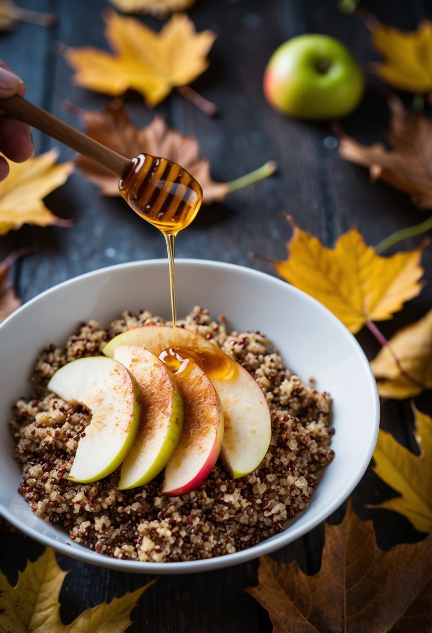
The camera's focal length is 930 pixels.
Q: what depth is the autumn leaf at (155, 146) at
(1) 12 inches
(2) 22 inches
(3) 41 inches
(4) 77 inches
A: 2
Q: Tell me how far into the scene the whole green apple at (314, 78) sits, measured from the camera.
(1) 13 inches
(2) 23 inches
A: 2
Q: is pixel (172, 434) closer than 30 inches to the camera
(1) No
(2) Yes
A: 2
